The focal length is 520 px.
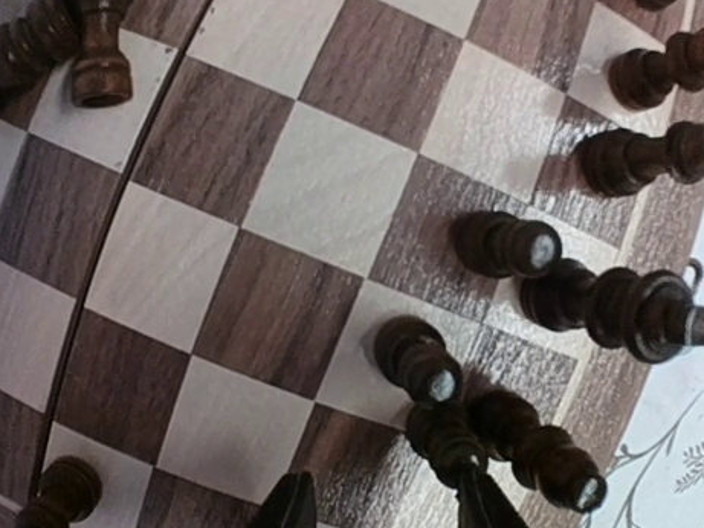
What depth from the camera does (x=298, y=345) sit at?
0.377 ft

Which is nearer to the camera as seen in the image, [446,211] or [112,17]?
[112,17]

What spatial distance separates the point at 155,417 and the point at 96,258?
1.52 inches

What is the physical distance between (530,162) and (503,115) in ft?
0.043

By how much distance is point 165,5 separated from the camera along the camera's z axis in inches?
4.14

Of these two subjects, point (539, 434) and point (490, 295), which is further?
point (490, 295)

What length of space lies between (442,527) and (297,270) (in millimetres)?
76

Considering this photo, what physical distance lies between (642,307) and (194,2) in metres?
0.112

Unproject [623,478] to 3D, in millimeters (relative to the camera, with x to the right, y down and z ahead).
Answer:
(94, 77, 156)

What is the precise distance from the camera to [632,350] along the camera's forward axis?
0.078 meters

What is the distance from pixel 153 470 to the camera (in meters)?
0.113

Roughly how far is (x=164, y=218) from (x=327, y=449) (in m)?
0.064

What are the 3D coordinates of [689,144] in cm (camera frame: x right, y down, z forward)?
(6.5, -2.2, 8.3)

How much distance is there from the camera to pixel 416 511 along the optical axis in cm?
12.2

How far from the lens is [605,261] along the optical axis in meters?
0.123

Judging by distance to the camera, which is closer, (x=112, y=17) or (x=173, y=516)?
(x=112, y=17)

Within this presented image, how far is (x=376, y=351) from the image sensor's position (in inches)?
4.55

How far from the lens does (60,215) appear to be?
107mm

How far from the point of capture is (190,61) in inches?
4.22

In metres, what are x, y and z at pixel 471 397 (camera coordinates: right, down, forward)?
(0.028, 0.033, 0.121)

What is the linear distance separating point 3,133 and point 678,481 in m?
0.243
